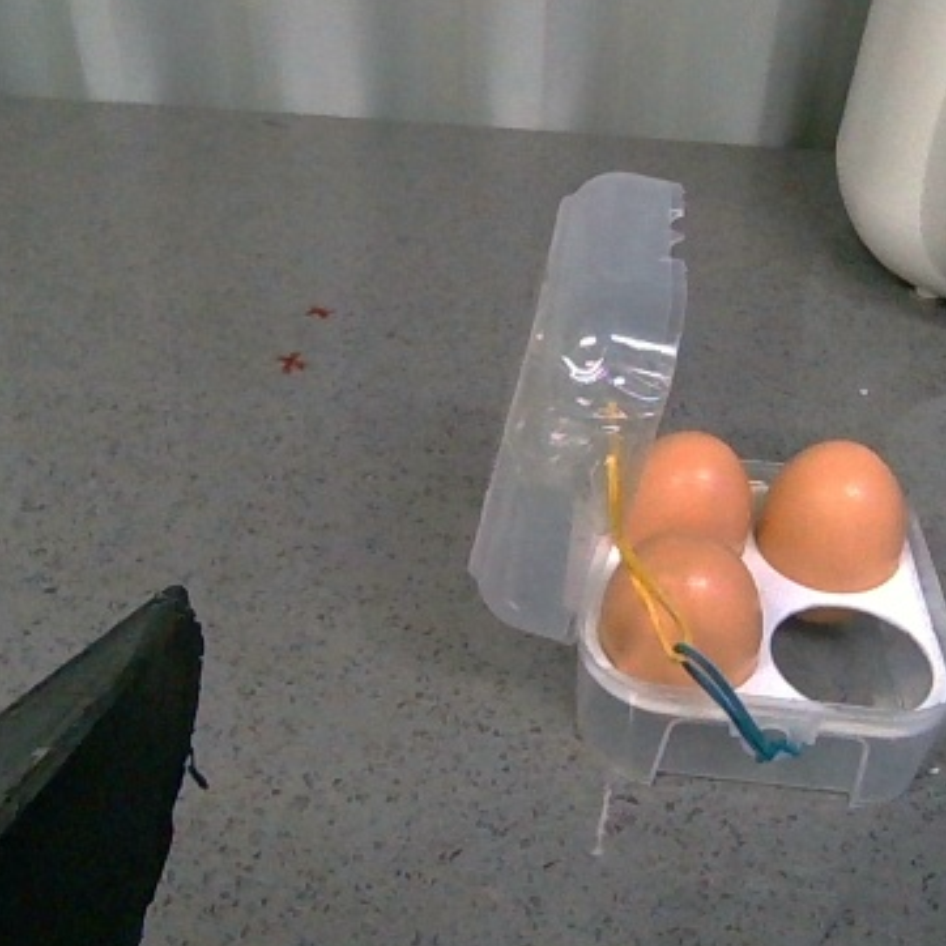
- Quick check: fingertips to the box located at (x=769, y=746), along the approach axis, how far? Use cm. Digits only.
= 9.8
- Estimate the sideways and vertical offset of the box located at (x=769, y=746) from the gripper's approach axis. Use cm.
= right: 4.8, down: 12.6
